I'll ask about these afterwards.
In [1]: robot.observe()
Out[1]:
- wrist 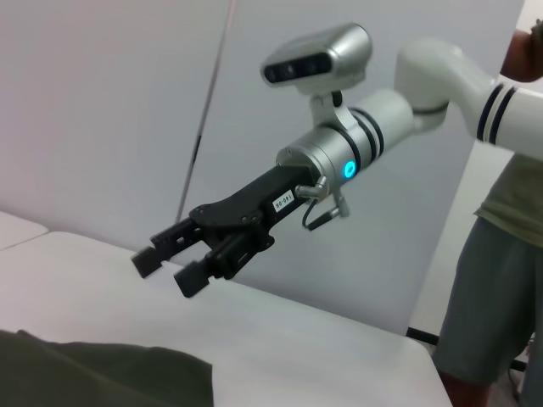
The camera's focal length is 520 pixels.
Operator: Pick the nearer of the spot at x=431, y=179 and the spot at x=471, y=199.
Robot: Should be the spot at x=431, y=179.
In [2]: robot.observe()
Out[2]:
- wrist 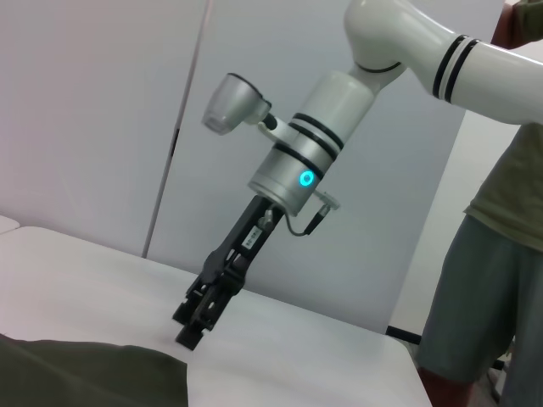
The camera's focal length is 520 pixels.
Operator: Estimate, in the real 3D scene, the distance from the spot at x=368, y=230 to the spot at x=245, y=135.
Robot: Somewhere around 22.9 centimeters.
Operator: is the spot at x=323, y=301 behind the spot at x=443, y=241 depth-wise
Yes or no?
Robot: no
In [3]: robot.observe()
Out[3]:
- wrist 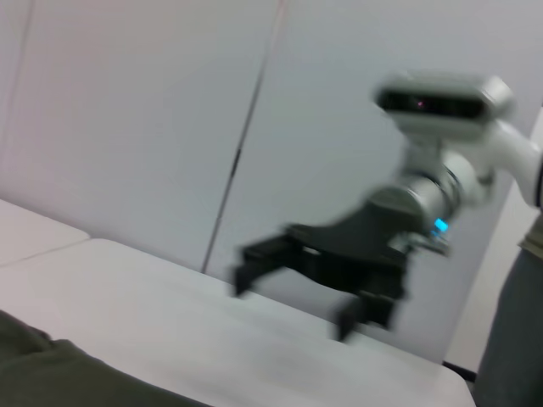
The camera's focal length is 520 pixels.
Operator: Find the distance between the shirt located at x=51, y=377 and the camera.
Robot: It's roughly 42.2 centimeters from the lens.
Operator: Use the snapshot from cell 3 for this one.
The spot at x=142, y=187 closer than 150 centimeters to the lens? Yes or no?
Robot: yes
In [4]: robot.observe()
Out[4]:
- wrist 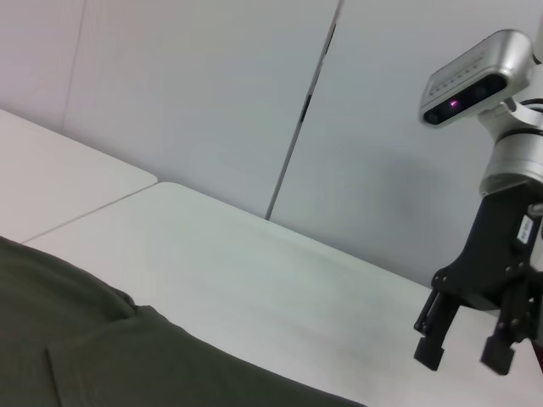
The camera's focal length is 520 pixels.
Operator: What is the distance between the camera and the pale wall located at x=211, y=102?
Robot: I'd say 78.4 centimeters.
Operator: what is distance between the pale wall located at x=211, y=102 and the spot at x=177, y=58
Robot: Approximately 8.3 centimeters.
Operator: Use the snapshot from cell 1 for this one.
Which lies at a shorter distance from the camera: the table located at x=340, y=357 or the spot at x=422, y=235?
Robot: I'd say the table located at x=340, y=357.
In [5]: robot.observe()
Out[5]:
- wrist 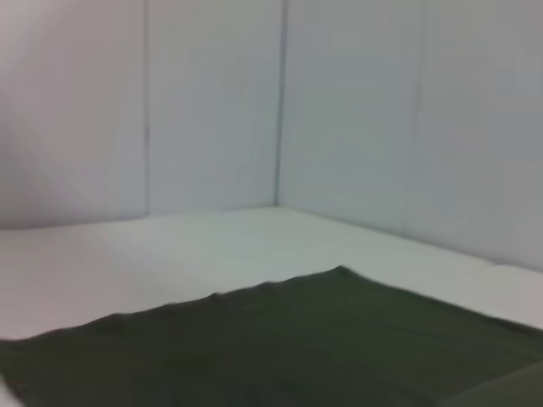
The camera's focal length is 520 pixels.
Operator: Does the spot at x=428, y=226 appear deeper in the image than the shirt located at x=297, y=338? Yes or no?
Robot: yes
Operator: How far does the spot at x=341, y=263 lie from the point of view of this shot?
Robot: It's 85.1 centimeters away.
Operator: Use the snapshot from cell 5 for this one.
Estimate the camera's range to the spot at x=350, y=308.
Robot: It's roughly 64.2 centimeters from the lens.
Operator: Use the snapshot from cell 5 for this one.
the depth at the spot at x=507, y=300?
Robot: About 71.9 centimeters.
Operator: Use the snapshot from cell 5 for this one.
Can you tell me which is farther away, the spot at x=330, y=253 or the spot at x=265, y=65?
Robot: The spot at x=265, y=65, by depth.
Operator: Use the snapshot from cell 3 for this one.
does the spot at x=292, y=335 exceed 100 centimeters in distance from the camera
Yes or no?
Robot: no
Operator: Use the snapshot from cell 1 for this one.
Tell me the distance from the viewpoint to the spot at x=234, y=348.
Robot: Depth: 58.1 centimeters.
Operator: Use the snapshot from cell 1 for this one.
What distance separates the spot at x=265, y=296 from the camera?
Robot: That's 77.1 centimeters.
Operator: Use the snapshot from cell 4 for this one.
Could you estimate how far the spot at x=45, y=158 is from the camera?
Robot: About 75.4 centimeters from the camera.
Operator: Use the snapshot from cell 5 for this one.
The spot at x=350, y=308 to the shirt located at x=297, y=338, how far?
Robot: Estimated: 12.1 centimeters.
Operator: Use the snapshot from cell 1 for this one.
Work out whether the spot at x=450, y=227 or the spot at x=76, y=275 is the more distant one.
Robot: The spot at x=450, y=227 is deeper.
